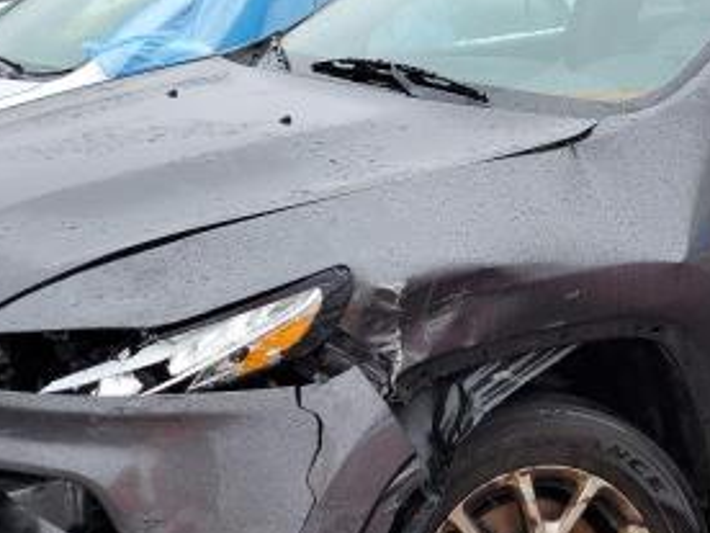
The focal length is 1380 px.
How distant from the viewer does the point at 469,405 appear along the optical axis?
2412 millimetres

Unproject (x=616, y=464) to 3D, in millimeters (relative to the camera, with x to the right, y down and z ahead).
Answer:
(490, 373, 2560)

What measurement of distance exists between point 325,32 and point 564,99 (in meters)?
1.03

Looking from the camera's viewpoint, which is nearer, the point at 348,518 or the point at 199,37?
the point at 348,518

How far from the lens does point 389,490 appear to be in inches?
88.5

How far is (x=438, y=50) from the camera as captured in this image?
3349 millimetres

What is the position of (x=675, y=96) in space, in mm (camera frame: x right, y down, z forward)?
(642, -343, 2749)

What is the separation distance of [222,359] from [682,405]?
1.01 meters

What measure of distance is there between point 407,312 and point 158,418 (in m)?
0.44

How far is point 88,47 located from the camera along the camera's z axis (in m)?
5.72

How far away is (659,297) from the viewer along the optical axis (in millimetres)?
2566

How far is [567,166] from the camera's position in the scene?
8.53ft

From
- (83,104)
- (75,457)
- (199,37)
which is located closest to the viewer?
(75,457)

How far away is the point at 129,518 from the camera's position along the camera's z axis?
84.6 inches

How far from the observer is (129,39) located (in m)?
5.63

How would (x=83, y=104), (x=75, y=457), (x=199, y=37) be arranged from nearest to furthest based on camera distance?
1. (x=75, y=457)
2. (x=83, y=104)
3. (x=199, y=37)

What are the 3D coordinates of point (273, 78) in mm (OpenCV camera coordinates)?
(-188, -444, 3374)

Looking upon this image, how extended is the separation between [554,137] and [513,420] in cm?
56

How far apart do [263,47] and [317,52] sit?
263 mm

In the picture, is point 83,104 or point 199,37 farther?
point 199,37

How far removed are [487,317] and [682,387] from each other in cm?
54

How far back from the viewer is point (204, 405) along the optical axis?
85.4 inches
